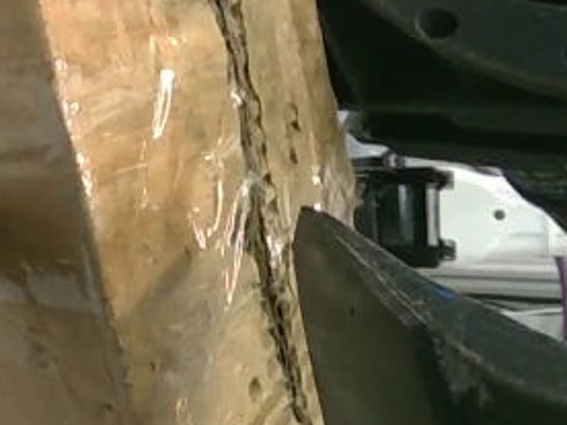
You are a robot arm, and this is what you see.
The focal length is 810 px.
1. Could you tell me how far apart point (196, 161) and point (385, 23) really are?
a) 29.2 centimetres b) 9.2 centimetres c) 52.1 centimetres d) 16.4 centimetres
b)
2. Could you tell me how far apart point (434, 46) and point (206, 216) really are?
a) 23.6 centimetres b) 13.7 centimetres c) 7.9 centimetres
c)
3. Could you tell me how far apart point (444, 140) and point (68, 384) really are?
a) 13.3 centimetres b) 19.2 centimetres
a)
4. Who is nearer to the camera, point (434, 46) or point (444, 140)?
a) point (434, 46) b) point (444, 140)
a)
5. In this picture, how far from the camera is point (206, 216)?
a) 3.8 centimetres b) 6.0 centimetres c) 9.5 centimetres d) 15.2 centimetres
d)
